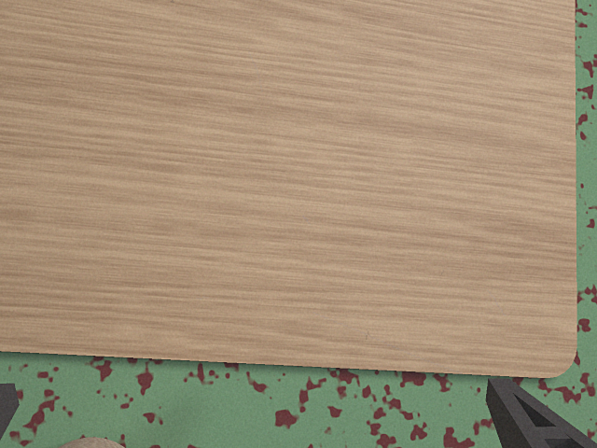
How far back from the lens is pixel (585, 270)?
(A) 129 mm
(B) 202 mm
(B) 202 mm
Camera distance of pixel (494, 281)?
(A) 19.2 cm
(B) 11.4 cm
(A) 19.2 cm
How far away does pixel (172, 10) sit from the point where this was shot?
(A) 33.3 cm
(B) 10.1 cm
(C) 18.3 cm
(C) 18.3 cm
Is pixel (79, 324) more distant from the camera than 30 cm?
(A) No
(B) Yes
(A) No
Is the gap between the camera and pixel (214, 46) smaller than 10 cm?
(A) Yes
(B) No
(B) No
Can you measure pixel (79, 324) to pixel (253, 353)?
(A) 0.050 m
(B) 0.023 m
(A) 0.050 m
